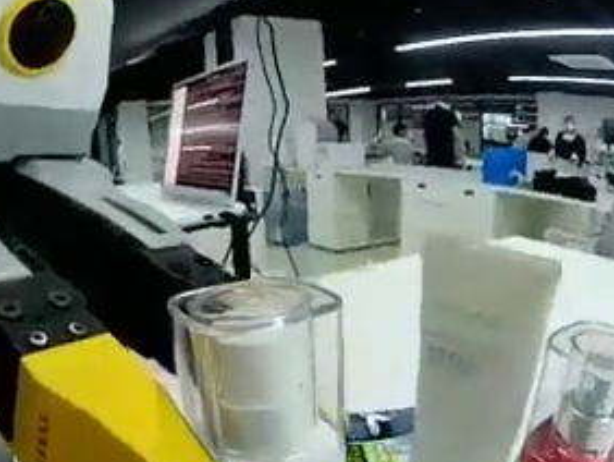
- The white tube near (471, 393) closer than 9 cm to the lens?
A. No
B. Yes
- A
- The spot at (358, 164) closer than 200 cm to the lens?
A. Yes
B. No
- B
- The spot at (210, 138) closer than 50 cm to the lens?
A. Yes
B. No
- B
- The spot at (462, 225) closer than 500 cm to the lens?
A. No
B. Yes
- B
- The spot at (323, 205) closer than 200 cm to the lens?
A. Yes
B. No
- B
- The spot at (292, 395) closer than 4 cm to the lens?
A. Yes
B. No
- B
